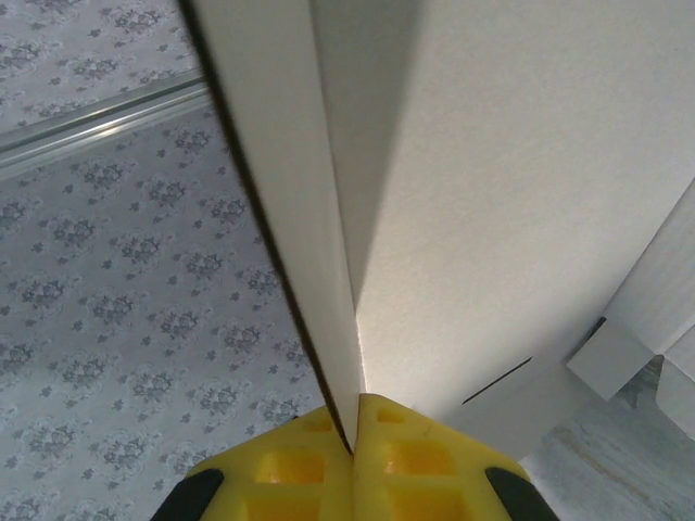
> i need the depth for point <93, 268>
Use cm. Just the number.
56.3
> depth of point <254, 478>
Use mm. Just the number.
63
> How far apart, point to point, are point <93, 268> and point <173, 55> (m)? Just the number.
0.301
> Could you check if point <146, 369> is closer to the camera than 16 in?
no
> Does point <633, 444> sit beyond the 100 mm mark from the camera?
yes
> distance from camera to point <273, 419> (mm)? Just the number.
585
